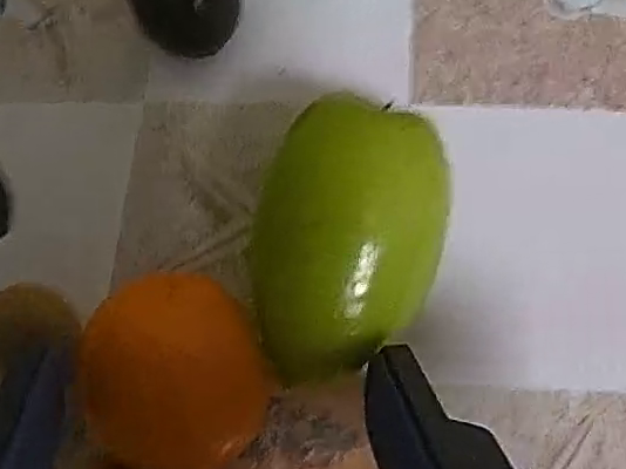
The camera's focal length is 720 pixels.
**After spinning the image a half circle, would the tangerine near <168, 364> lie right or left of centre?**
right

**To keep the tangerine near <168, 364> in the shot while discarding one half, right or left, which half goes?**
right

